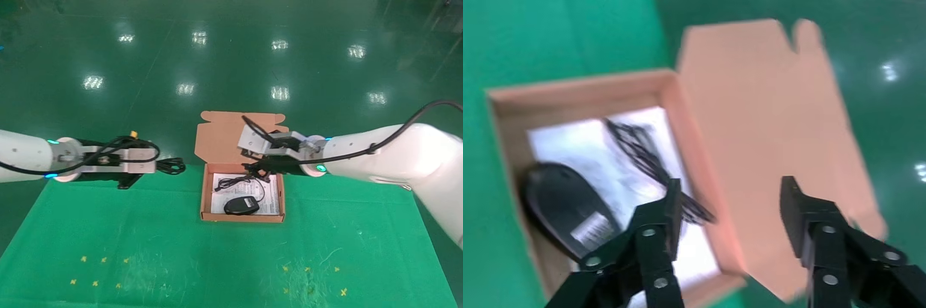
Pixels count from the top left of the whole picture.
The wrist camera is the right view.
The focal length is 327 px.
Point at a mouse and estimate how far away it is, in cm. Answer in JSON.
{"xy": [567, 210], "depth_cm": 31.2}
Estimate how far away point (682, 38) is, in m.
0.458
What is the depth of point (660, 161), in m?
0.404
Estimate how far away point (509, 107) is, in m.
0.319
